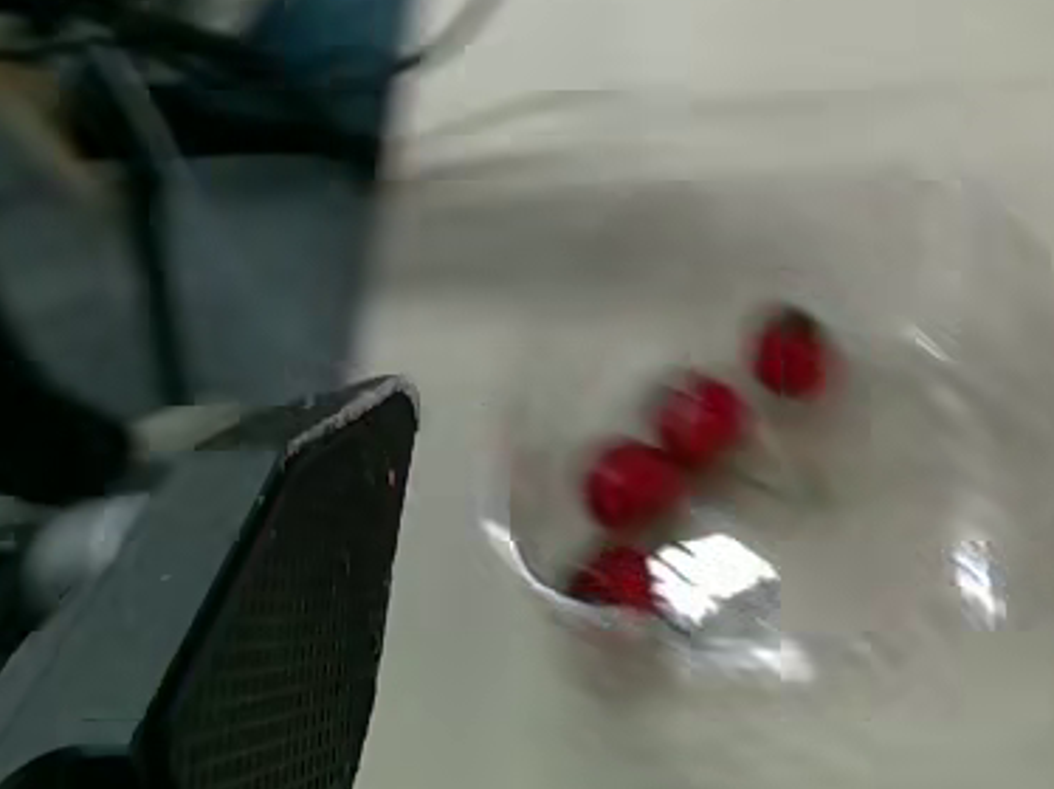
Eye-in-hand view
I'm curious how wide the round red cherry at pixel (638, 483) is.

0.028 m.

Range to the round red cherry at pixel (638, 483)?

0.341 m.

